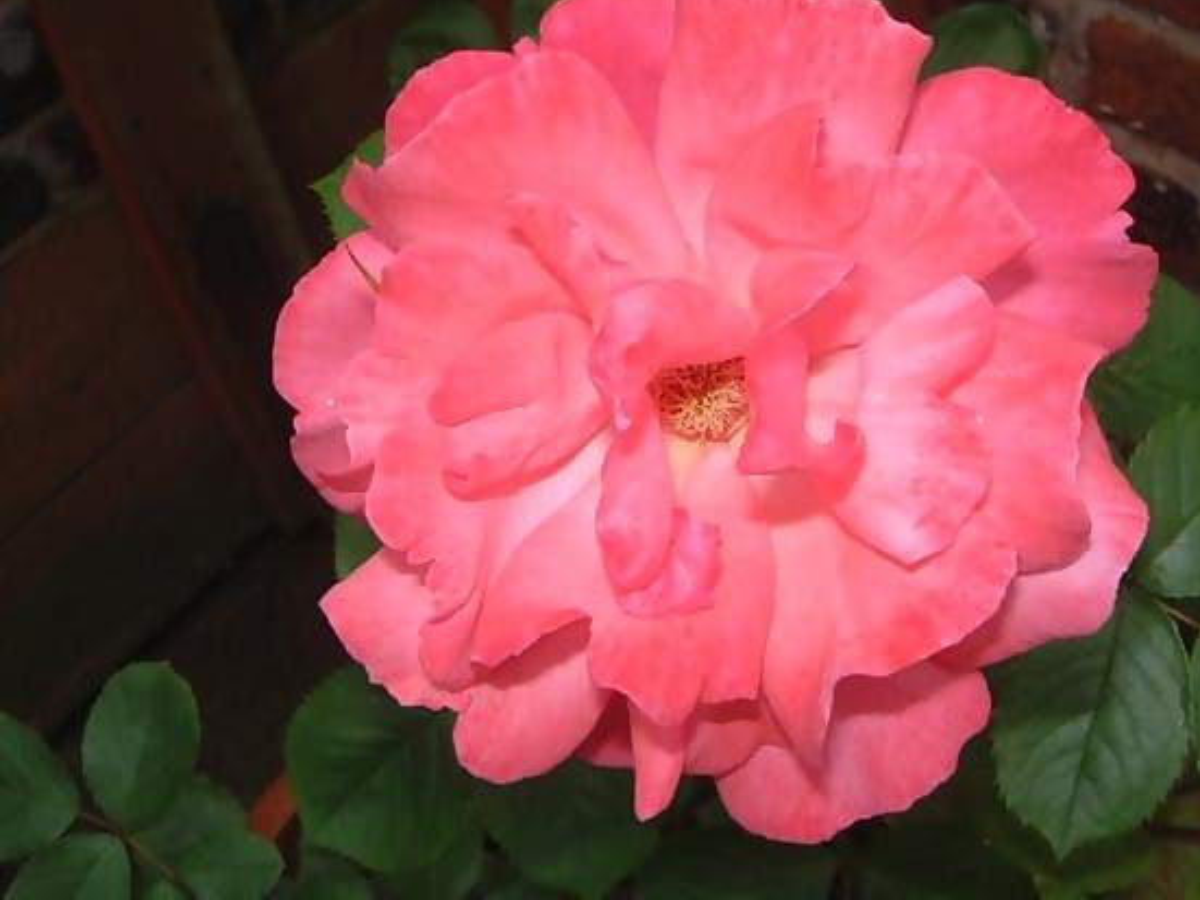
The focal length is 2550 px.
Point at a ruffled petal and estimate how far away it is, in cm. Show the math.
Position in the image: (510, 164)
Edge pixels: (353, 168), (654, 173)
Size in the image = √((654 - 353)² + (173 - 168)²) = 301 px
Real size ≈ 3.6 cm
Depth = focal length · real size / size in the image = 2550 · 3.6 / 301 = 30.5 cm
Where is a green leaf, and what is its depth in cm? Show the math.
Position in the image: (1092, 726)
Edge pixels: (1039, 831), (1155, 604)
Size in the image = √((1155 - 1039)² + (831 - 604)²) = 255 px
Real size ≈ 3.6 cm
Depth = focal length · real size / size in the image = 2550 · 3.6 / 255 = 36.0 cm
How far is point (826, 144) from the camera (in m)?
0.299
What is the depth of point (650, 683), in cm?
30.5
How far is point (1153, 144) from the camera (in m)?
0.499
